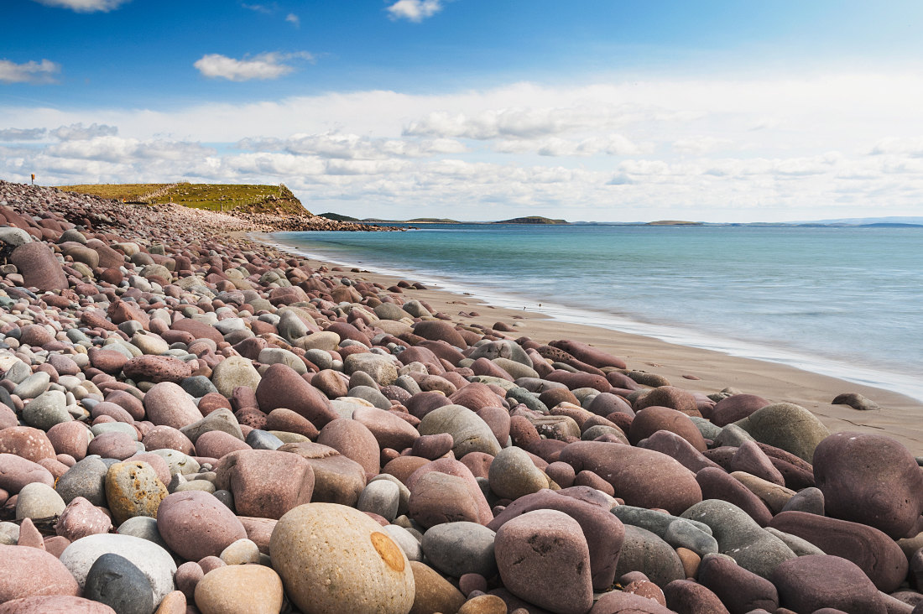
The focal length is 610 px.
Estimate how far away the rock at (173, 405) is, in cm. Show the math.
Opposite edges: (146, 413), (202, 413)
True size ≈ 30.8 cm
Size in pixels = 202 - 146 = 56 px
Distance = focal length · true size / size in pixels = 610 · 30.8 / 56 = 335.5 cm
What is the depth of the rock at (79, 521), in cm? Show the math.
Opposite edges: (68, 505), (108, 532)
True size ≈ 16.8 cm
Size in pixels = √((108 - 68)² + (532 - 505)²) = 48 px
Distance = focal length · true size / size in pixels = 610 · 16.8 / 48 = 213.5 cm
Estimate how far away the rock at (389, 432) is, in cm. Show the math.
Opposite edges: (358, 407), (409, 447)
True size ≈ 36.4 cm
Size in pixels = √((409 - 358)² + (447 - 407)²) = 65 px
Distance = focal length · true size / size in pixels = 610 · 36.4 / 65 = 341.6 cm
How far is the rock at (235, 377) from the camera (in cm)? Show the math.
Opposite edges: (212, 377), (260, 376)
True size ≈ 32.9 cm
Size in pixels = √((260 - 212)² + (377 - 376)²) = 48 px
Distance = focal length · true size / size in pixels = 610 · 32.9 / 48 = 418.1 cm
